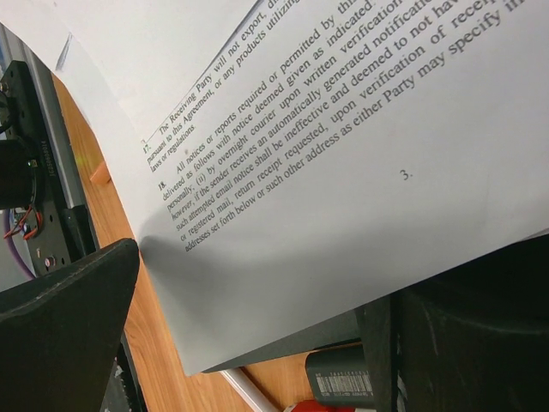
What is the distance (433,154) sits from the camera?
0.278 feet

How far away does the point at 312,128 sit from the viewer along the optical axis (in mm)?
99

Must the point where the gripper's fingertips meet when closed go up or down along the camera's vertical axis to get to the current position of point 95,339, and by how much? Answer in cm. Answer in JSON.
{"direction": "down", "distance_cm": 2.3}

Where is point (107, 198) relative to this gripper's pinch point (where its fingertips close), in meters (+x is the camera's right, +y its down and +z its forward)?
(-0.115, -0.023, 0.128)

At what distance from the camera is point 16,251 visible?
392 millimetres

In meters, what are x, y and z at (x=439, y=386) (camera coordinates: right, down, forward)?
(0.032, 0.035, 0.073)

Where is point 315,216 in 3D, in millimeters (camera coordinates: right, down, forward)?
(11, 3, 103)

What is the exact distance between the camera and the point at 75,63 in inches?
5.91

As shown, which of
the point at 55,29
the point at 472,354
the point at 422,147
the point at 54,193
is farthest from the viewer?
the point at 54,193

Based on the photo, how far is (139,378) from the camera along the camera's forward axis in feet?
0.951

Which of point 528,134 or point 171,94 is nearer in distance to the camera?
point 528,134

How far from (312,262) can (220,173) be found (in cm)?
4.0

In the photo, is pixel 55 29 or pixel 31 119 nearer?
pixel 55 29

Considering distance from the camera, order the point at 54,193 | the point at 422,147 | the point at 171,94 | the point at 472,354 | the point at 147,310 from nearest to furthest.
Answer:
the point at 472,354
the point at 422,147
the point at 171,94
the point at 147,310
the point at 54,193

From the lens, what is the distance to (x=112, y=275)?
4.77 inches

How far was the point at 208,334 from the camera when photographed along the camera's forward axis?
13.2 cm

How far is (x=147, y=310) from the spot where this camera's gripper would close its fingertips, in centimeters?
15.5

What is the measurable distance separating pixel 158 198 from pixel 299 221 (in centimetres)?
6.0

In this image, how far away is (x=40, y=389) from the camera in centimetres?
8.2

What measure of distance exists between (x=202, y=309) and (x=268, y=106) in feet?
0.247

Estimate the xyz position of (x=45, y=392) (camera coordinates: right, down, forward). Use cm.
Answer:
(-5.4, 4.4, 8.3)

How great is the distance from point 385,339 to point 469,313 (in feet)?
0.108

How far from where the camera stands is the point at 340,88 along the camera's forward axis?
93 mm

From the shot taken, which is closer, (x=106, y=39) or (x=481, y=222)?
(x=481, y=222)

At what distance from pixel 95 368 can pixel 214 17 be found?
112 millimetres

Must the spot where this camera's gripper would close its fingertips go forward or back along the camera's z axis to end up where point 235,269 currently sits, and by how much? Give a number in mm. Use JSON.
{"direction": "back", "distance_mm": 27}

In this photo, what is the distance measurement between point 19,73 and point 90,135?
114 mm
